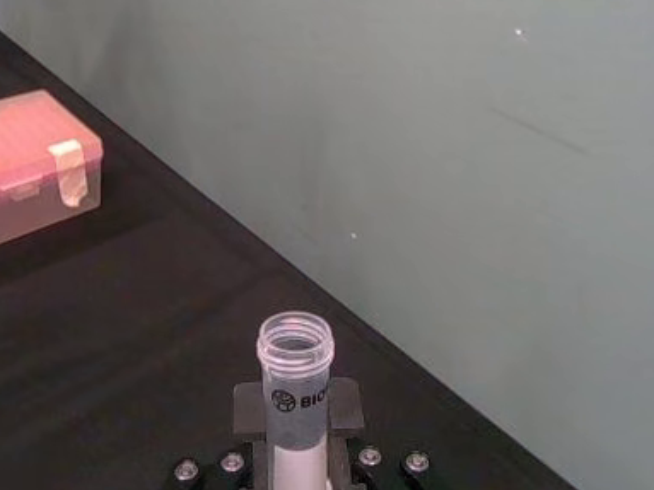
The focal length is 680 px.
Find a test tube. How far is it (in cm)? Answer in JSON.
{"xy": [296, 340], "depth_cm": 15.0}
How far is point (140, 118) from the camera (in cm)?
121.6
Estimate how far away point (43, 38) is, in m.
1.400
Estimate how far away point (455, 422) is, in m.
0.360
